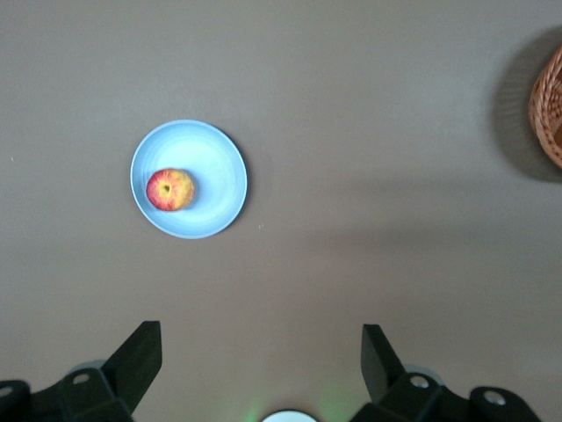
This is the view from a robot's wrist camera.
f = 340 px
How do I reposition the tool tip sideways and up or down so it's aimed at the apple (mm)? Tell me briefly. Answer: 169 millimeters left and 70 millimeters up, roughly.
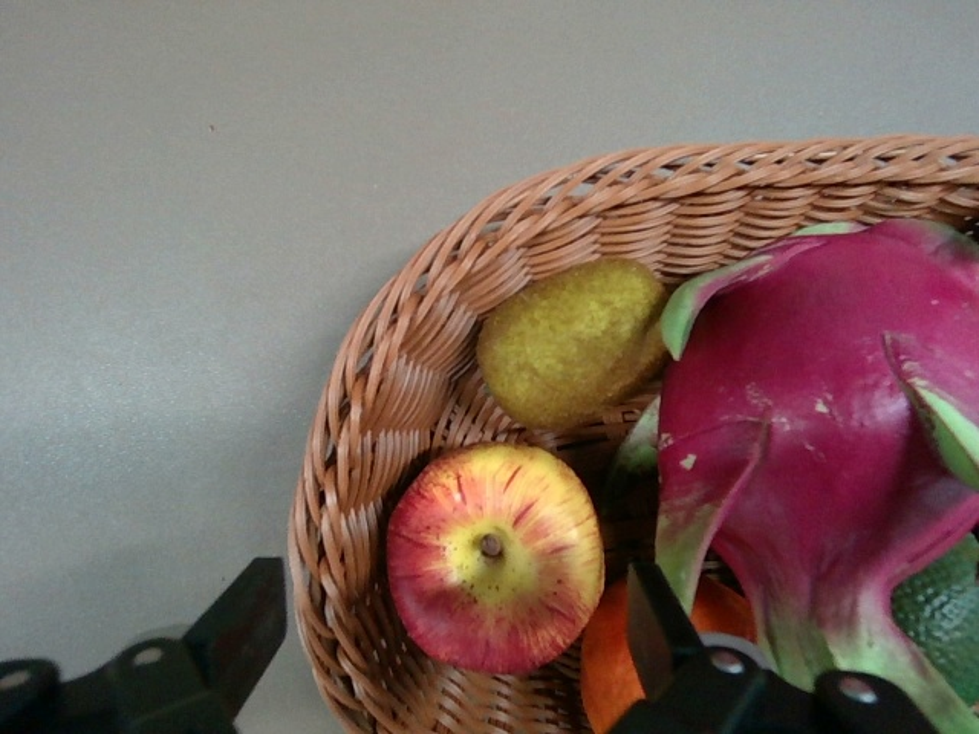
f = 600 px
How do I reposition the tool tip sideways and up or down so it's aimed at the basket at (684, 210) (mm)? Tell me briefly. Answer: 73 millimeters right and 113 millimeters up, roughly.
